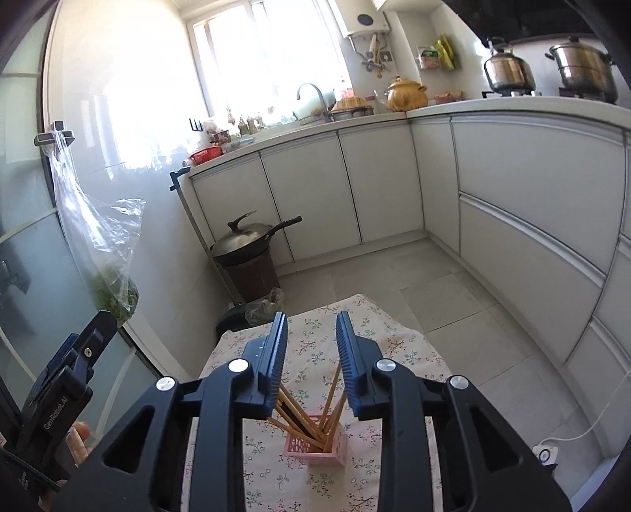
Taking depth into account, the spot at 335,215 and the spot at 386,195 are 1.0 feet apart.
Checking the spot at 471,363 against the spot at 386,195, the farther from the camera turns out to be the spot at 386,195.
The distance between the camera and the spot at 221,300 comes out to 3.9 feet.
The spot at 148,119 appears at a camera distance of 2.5 feet.
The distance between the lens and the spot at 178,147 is 3.5 feet.
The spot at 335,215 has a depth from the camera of 4.2 feet.
